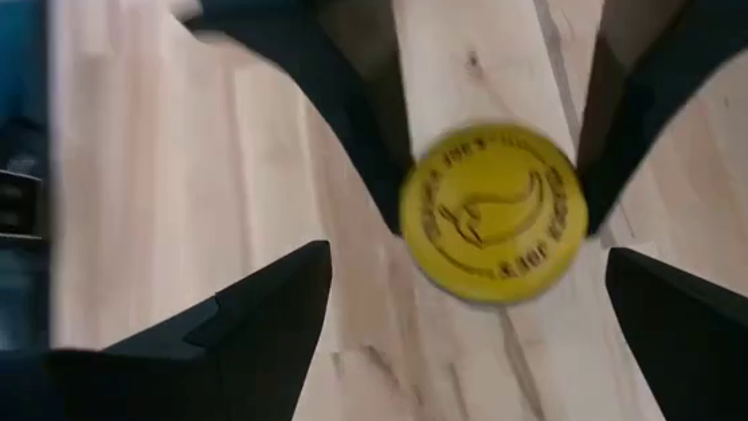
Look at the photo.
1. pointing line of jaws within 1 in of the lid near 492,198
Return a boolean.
True
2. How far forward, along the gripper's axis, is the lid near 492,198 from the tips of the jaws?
0.009 m.
